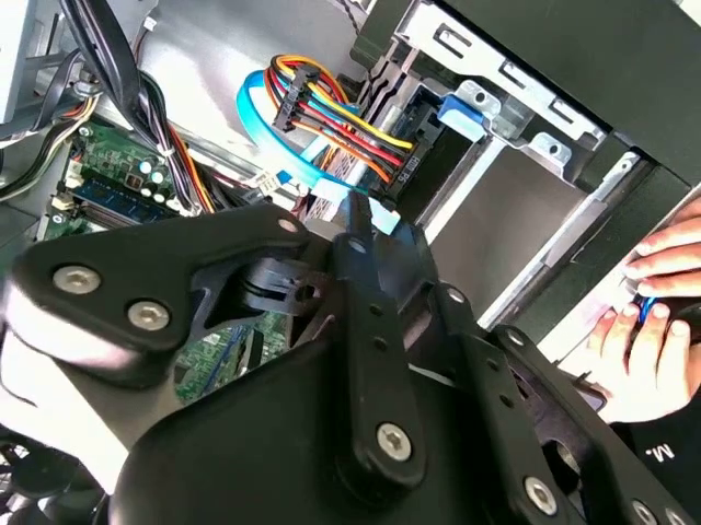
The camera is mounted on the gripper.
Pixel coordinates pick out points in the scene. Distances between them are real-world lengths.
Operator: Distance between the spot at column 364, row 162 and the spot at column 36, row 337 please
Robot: 128 mm
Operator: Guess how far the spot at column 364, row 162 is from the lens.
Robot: 168 mm
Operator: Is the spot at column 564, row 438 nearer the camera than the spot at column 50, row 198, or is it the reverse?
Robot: The spot at column 564, row 438
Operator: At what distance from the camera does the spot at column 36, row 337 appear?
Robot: 62 mm
